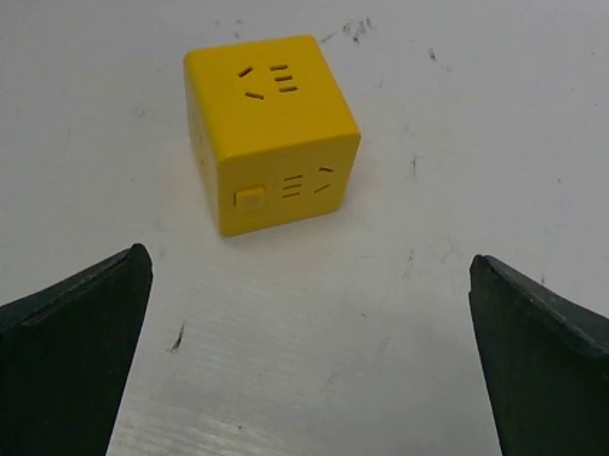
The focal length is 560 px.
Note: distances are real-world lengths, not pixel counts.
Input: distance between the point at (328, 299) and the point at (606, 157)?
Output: About 187mm.
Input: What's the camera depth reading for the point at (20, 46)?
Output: Roughly 300mm from the viewpoint.
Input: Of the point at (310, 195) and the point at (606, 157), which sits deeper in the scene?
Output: I'd go with the point at (606, 157).
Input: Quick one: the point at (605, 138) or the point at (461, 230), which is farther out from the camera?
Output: I'd go with the point at (605, 138).
